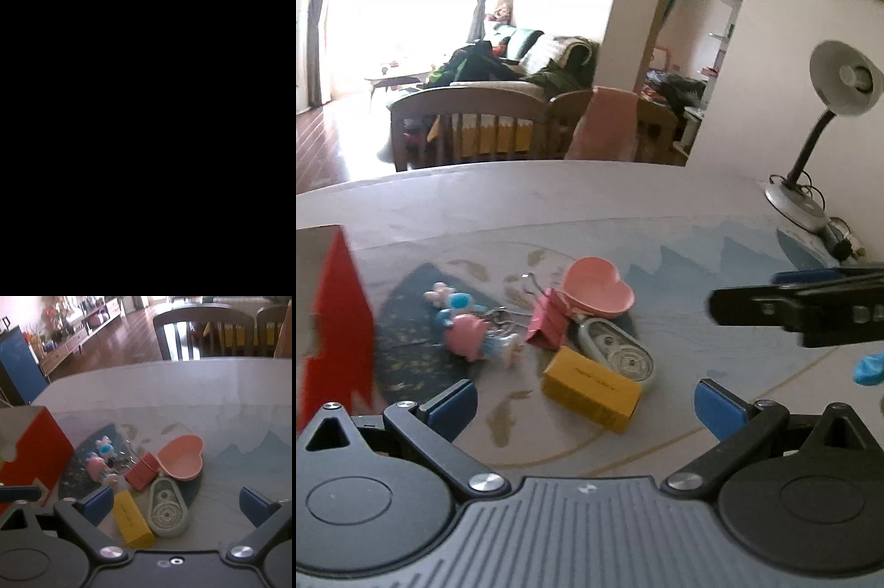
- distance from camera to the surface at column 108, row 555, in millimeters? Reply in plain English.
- 57 millimetres or so.
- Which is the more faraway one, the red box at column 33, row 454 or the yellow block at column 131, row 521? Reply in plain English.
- That would be the red box.
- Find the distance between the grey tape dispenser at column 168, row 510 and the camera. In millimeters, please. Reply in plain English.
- The depth is 255 millimetres.
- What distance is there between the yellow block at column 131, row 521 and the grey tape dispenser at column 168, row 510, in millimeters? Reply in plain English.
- My estimate is 46 millimetres.
